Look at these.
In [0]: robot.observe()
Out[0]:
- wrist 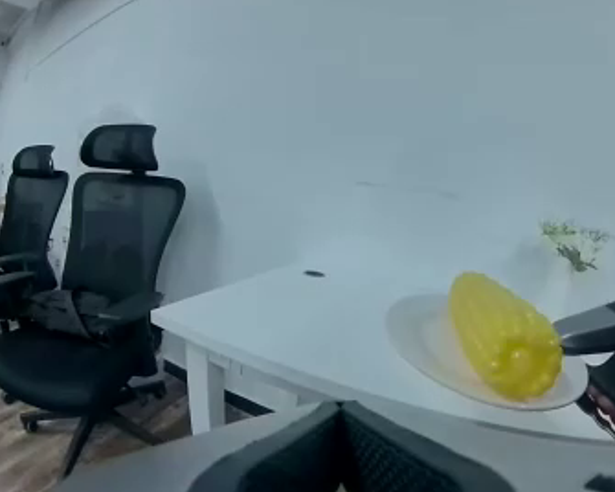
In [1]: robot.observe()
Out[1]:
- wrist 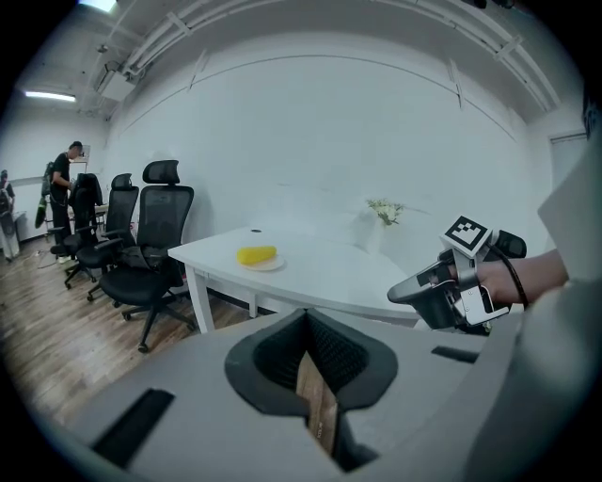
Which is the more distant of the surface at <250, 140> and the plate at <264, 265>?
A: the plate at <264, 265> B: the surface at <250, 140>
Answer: B: the surface at <250, 140>
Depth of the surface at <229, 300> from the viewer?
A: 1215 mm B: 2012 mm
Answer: A: 1215 mm
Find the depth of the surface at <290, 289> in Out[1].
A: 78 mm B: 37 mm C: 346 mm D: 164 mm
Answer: C: 346 mm
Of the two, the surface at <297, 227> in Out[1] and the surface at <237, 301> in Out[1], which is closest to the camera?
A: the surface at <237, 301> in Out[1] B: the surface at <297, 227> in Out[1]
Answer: B: the surface at <297, 227> in Out[1]
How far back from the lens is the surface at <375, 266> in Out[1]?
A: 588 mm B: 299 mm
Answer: A: 588 mm
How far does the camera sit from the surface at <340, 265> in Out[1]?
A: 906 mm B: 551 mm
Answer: B: 551 mm
